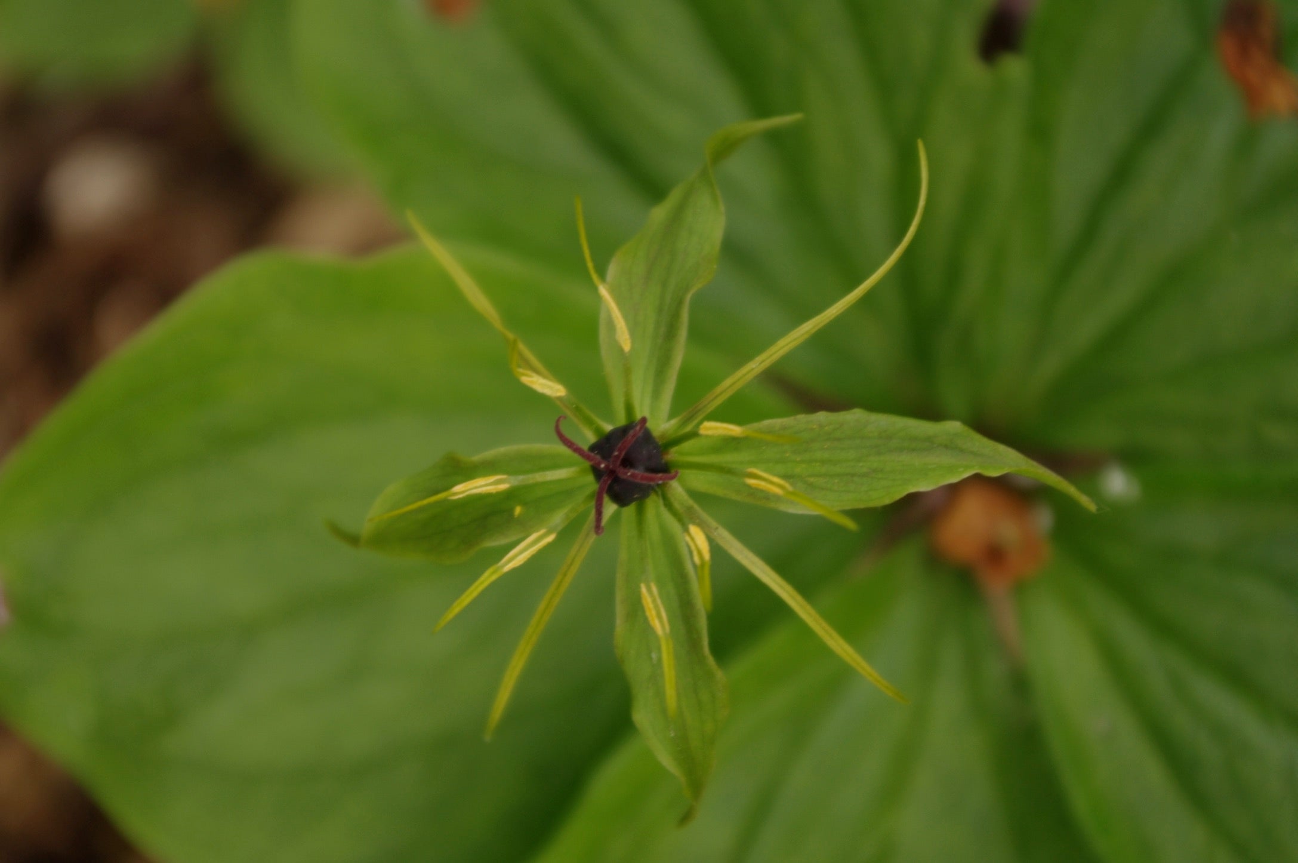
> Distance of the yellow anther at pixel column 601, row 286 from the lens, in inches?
4.6 in from the camera.
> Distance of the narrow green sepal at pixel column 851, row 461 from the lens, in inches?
4.5 in from the camera.
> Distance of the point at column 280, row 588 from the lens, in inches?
6.3 in from the camera.
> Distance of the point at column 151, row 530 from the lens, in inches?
6.3 in from the camera.
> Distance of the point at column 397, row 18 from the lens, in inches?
6.5 in from the camera.
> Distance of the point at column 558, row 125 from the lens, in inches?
6.6 in from the camera.
